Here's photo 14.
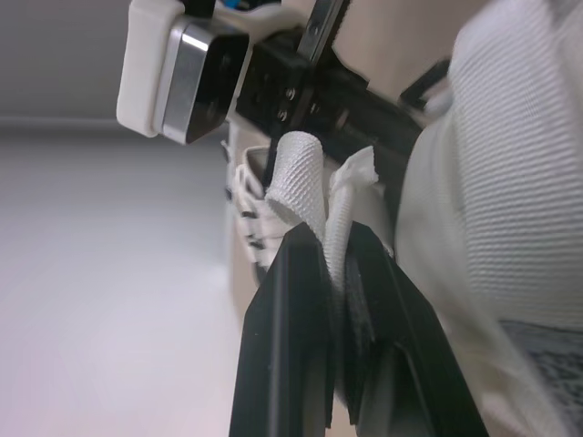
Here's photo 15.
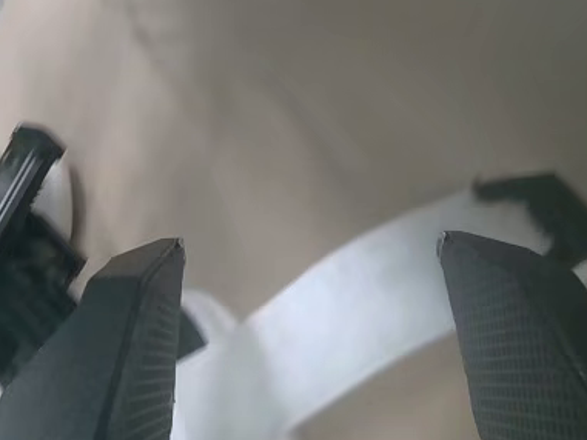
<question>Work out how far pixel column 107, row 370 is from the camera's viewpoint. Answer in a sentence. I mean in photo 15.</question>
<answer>Pixel column 107, row 370 appears at a camera distance of 6.3 centimetres.</answer>
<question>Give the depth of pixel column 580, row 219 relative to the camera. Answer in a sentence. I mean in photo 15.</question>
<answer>Pixel column 580, row 219 has a depth from the camera of 11.6 centimetres.</answer>
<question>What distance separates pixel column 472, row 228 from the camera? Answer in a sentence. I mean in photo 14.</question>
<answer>The camera sees pixel column 472, row 228 at a depth of 7.3 centimetres.</answer>
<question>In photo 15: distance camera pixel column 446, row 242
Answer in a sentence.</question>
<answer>The distance from the camera to pixel column 446, row 242 is 10.5 centimetres.</answer>
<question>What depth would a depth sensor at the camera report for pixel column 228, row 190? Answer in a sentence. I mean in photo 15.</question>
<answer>The estimated depth of pixel column 228, row 190 from the camera is 21.4 centimetres.</answer>
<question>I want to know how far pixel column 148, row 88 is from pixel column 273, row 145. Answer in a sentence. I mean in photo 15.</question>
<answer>The segment joining pixel column 148, row 88 and pixel column 273, row 145 has a length of 10.4 centimetres.</answer>
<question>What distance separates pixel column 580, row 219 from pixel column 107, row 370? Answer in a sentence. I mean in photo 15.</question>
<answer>The actual distance between pixel column 580, row 219 and pixel column 107, row 370 is close to 9.2 centimetres.</answer>
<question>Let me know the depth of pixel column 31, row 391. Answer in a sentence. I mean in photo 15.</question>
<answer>Pixel column 31, row 391 is at a depth of 6.2 centimetres.</answer>
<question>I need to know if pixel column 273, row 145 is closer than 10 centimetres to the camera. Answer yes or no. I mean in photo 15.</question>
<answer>No.</answer>
